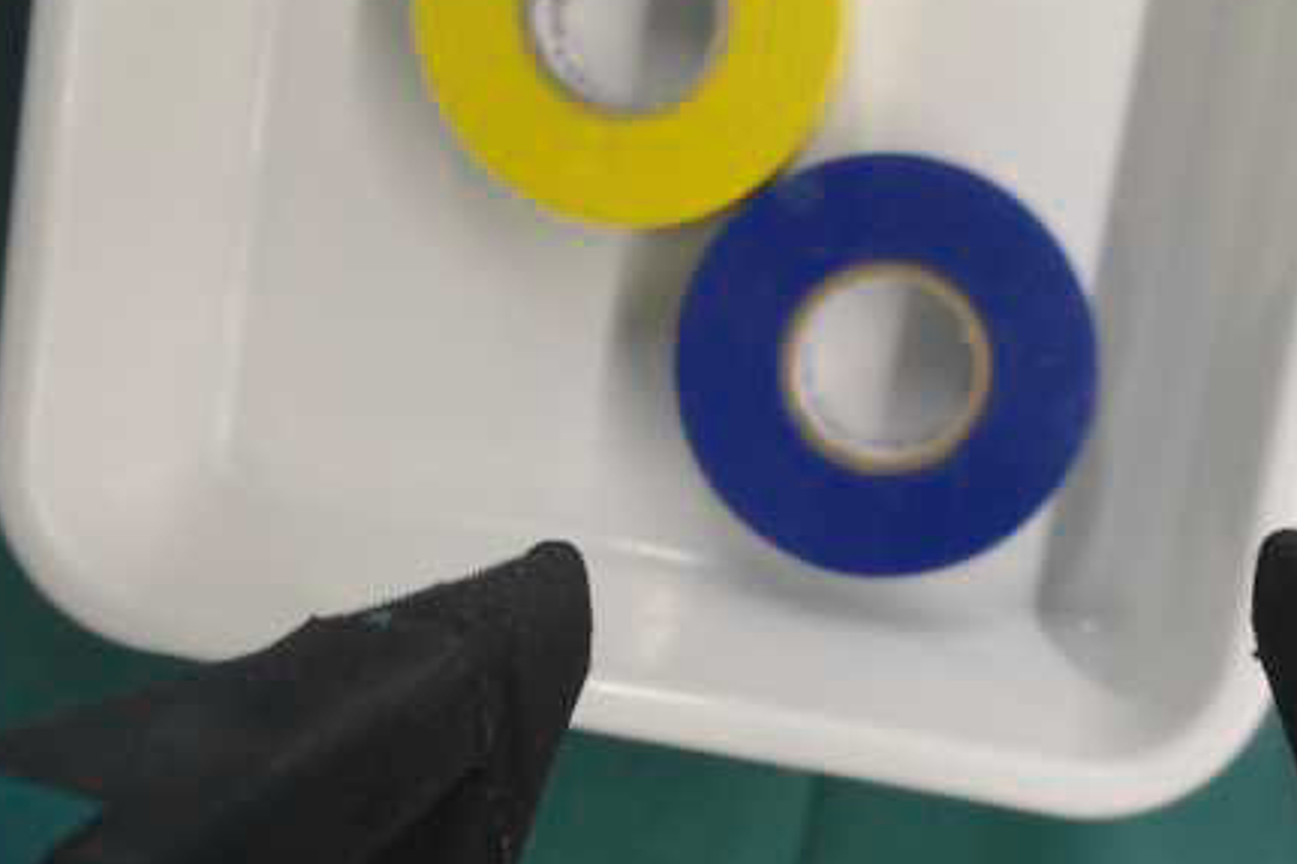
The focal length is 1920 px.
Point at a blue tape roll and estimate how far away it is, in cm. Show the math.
Pixel: (865, 212)
Endpoints: (886, 155), (886, 573)
Apparent span = 573 − 155 = 418 px
Actual span ≈ 7.2 cm
Depth = focal length × actual span ÷ apparent span = 1920 × 7.2 ÷ 418 = 33.1 cm
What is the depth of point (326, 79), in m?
0.349
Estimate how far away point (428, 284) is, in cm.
35.4
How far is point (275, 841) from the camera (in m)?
0.107
